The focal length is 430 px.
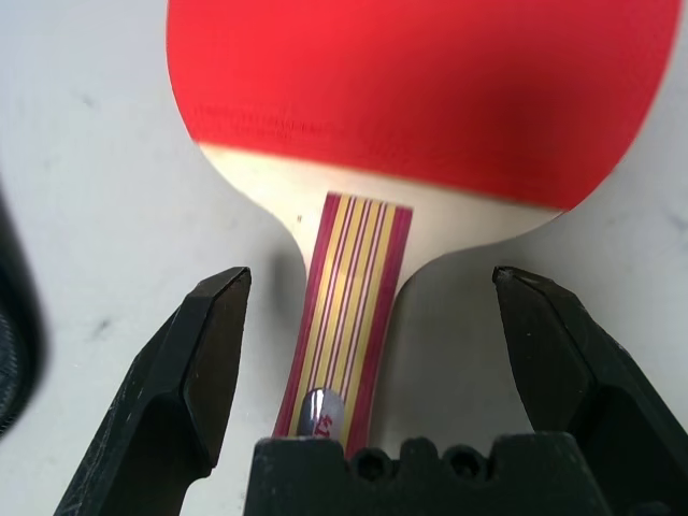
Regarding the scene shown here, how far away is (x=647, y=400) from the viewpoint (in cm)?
7.2

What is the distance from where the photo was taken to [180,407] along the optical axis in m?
0.077

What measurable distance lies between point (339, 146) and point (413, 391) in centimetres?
8.1

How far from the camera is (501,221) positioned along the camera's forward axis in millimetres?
121

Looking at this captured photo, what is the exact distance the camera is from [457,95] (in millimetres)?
116

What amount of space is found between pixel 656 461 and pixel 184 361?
8.3 cm

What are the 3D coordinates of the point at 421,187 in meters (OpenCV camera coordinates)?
(0.024, -0.020, 0.121)

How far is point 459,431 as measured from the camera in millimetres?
135

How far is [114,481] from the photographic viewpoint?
62 mm

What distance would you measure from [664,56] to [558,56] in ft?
0.094

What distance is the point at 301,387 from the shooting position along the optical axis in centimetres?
12.2

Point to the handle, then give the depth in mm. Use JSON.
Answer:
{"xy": [349, 291], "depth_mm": 123}

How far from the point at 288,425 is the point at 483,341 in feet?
0.215

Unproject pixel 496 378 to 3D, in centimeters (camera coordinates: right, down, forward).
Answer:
(5.0, 3.9, 13.4)

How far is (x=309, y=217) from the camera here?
0.405ft
